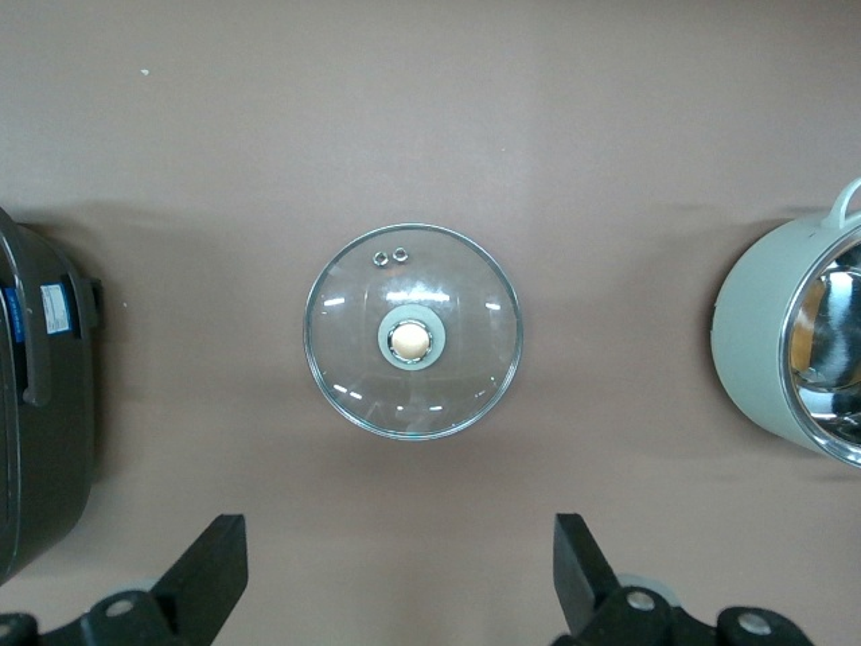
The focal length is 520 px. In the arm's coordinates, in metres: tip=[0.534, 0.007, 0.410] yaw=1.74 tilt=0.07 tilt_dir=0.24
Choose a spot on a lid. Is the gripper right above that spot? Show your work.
Lid: pixel (413, 326)
Going straight down, the gripper lands at: (422, 334)
Offset right in the picture ≈ -0.009 m
Offset up in the picture ≈ 0.009 m
Picture right, in the arm's axes = (cos(yaw), sin(yaw)) = (cos(1.74), sin(1.74)) = (-0.168, 0.986)
Picture up, in the arm's axes = (-sin(yaw), cos(yaw)) = (-0.986, -0.168)
Move = offset right · picture right + offset up · picture up = -0.009 · (-0.168, 0.986) + 0.009 · (-0.986, -0.168) = (-0.007, -0.010) m
Target = tip + move = (0.534, 0.007) + (-0.007, -0.010) = (0.527, -0.003) m
Length of the move = √((-0.007)² + (-0.010)²) = 0.012 m
Lined up (within 0.02 m)? 0.012 < 0.02, so yes
